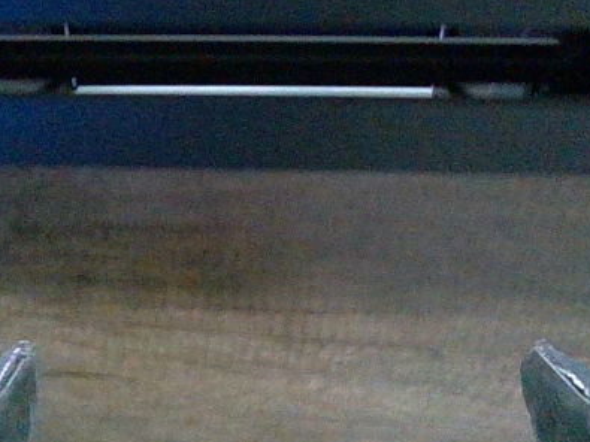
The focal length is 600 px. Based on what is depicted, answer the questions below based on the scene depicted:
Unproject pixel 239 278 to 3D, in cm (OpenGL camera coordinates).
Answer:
(-2.4, -2.4, -25.0)

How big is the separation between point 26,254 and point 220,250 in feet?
0.275

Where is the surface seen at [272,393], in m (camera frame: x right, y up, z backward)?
(-0.011, -0.080, -0.275)

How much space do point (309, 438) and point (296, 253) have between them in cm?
10.1

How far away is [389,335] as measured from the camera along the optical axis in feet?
0.857

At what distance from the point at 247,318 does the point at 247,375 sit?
3.1 centimetres

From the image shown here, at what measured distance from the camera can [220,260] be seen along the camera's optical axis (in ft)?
0.810

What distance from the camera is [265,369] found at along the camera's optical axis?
0.269m

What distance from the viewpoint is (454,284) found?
0.825ft

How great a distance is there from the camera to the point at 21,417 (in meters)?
0.088

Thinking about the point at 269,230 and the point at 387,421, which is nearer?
the point at 269,230

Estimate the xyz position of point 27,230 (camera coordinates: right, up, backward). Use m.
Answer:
(-0.113, -0.004, -0.240)

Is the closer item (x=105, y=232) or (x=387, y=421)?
(x=105, y=232)

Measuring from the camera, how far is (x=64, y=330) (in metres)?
0.258

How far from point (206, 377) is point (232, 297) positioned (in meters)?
0.045

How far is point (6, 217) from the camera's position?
0.237 m

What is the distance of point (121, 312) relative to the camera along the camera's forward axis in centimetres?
25.5

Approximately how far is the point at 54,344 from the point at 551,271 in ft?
0.707

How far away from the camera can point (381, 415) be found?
0.280 metres

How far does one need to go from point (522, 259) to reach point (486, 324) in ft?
0.105
